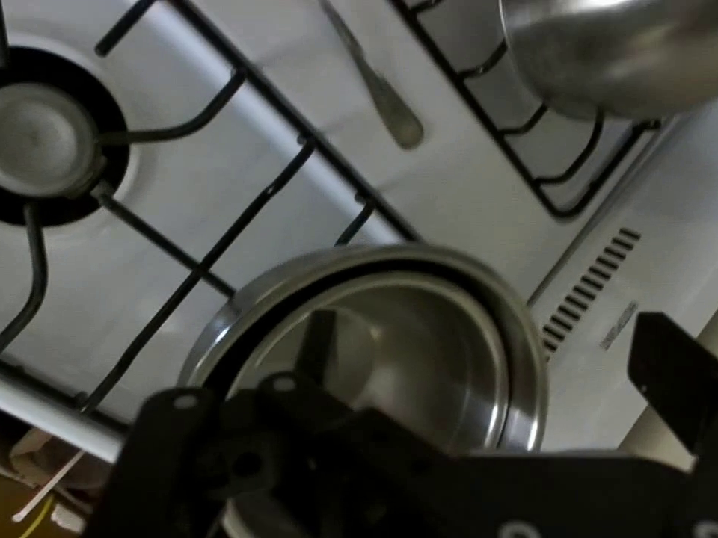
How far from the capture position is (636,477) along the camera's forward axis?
0.089m

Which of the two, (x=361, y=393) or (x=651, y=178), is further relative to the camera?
(x=651, y=178)

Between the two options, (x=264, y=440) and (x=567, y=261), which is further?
(x=567, y=261)

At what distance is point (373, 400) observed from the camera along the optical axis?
314 mm

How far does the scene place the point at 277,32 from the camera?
344 millimetres

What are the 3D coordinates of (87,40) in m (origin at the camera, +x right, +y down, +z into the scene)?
(-0.157, -0.132, 0.325)

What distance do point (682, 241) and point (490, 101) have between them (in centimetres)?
21.3

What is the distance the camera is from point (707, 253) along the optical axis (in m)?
0.457

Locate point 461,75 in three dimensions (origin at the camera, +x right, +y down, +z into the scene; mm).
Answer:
(77, -144, 408)

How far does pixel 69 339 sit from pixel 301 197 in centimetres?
17.6

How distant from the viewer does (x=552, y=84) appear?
1.240ft

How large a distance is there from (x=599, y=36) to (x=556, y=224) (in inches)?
7.02

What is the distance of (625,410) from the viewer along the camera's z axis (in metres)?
0.427

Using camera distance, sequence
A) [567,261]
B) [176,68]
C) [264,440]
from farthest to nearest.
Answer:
[567,261] > [176,68] > [264,440]

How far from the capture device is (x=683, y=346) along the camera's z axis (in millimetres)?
131

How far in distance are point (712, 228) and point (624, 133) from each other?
11.2cm

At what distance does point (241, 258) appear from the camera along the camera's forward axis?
391mm
